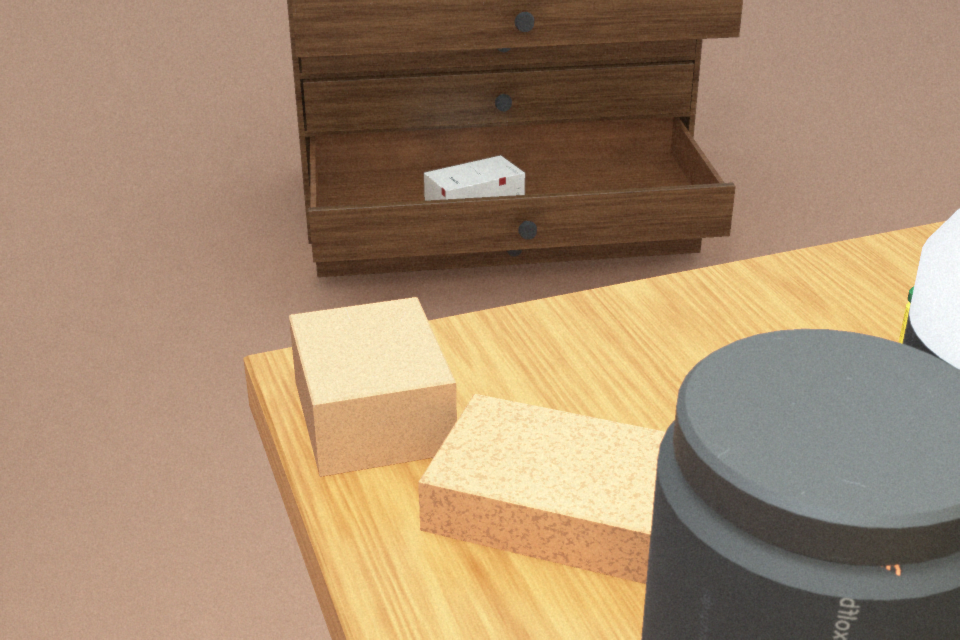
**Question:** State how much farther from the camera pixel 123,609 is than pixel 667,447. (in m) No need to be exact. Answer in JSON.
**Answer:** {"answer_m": 1.02}

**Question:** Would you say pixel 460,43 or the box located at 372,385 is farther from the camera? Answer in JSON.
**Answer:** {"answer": "pixel 460,43"}

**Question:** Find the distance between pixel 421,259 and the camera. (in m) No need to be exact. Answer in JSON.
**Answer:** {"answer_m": 1.95}

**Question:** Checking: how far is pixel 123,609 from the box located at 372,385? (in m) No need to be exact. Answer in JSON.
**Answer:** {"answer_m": 0.99}

